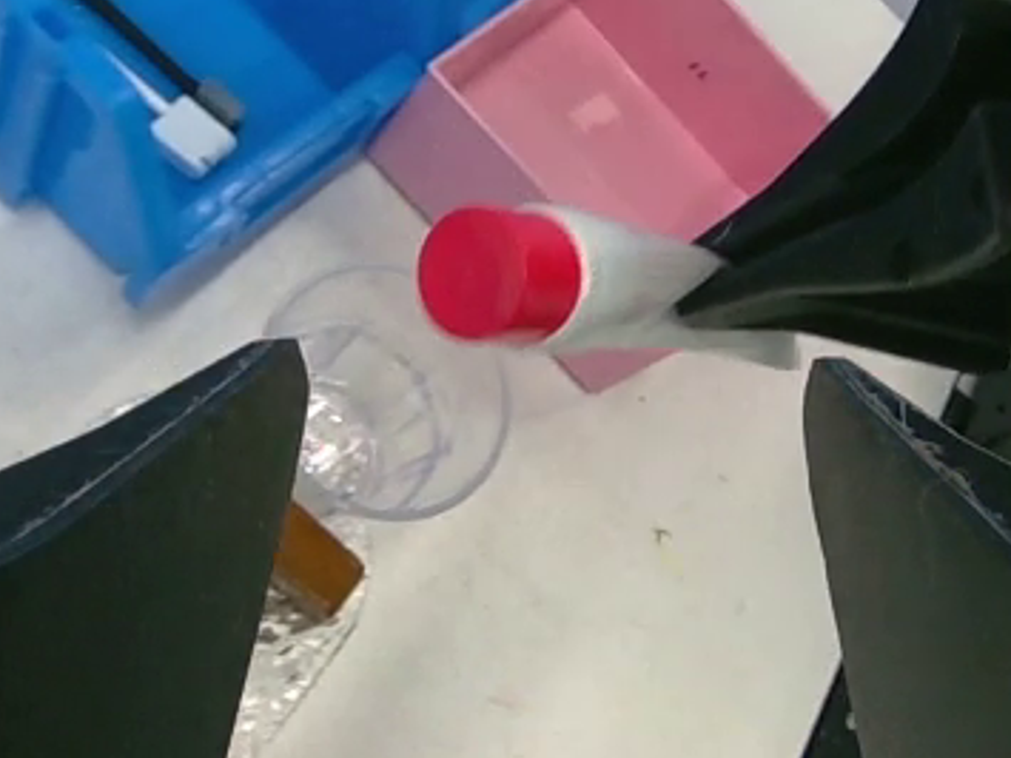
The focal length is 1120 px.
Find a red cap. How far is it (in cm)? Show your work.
Location: (499, 269)
Edge pixels: (420, 274), (582, 274)
Span in the image = 582 - 420 = 162 px
Actual span ~ 3.2 cm
Distance = focal length * actual span / span in the image = 1120 * 3.2 / 162 = 22.1 cm
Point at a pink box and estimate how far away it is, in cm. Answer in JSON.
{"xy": [622, 98], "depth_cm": 57.5}
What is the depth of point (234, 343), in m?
0.42
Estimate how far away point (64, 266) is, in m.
0.40
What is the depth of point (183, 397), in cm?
12.1
